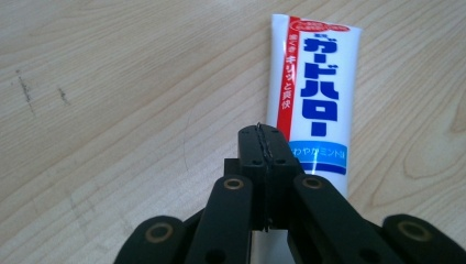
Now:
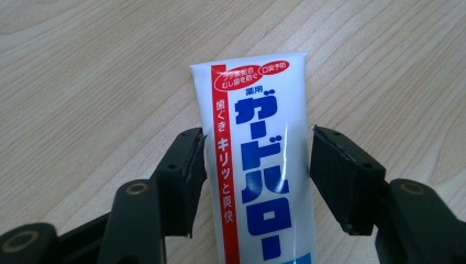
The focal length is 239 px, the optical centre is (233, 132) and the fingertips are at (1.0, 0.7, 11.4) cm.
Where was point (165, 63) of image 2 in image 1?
[230, 23]
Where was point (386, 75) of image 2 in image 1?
[409, 47]
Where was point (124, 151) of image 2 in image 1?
[190, 81]
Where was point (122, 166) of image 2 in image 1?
[187, 92]
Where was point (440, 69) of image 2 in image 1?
[454, 46]
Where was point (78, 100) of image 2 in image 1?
[157, 42]
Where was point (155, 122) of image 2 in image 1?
[218, 63]
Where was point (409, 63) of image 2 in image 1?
[428, 40]
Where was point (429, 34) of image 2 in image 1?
[443, 22]
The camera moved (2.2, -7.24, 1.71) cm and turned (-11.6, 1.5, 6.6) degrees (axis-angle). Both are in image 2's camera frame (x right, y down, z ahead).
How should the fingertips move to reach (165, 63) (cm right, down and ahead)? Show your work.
Same point in image 1: (230, 23)
Lens distortion: small
Without the rotation = (230, 23) rotated by (11.6, -1.5, -6.6) degrees = (206, -41)
Parallax in y = -41 − 63 = -104 px
Pixels from centre = -41 − 132 = -173 px
Depth = (focal length × move down − pixels from centre × move ahead) / parallax = (239 × (-7.24) − (-173) × 1.71) / (-104) = (-1730.36 − (-295.83)) / (-104) = -1434.53 / (-104) = 13.8 cm
Right of the camera = (x − centre x) × depth / focal length = (165 − 233) × 13.8 / 239 = -3.9 cm
Down from the camera = (y − centre y) × depth / focal length = (63 − 132) × 13.8 / 239 = -4.0 cm
From the fingertips = (right, down, depth) − fingertips = (-3.9, -4.0, 13.8) − (1.0, 0.7, 11.4) = (-4.9, -4.7, 2.4) cm
Between the fingers? no
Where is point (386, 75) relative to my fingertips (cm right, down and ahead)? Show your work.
Same point in image 1: (409, 47)
Lens distortion: small
Without the rotation = (409, 47) rotated by (11.6, -1.5, -6.6) degrees = (403, -32)
Parallax in y = -32 − 75 = -107 px
Pixels from centre = -32 − 132 = -164 px
Depth = (focal length × move down − pixels from centre × move ahead) / parallax = (239 × (-7.24) − (-164) × 1.71) / (-107) = (-1730.36 − (-280.44)) / (-107) = -1449.92 / (-107) = 13.6 cm
Right of the camera = (x − centre x) × depth / focal length = (386 − 233) × 13.6 / 239 = 8.7 cm
Down from the camera = (y − centre y) × depth / focal length = (75 − 132) × 13.6 / 239 = -3.2 cm
From the fingertips = (right, down, depth) − fingertips = (8.7, -3.2, 13.6) − (1.0, 0.7, 11.4) = (7.7, -3.9, 2.2) cm
Between the fingers? no
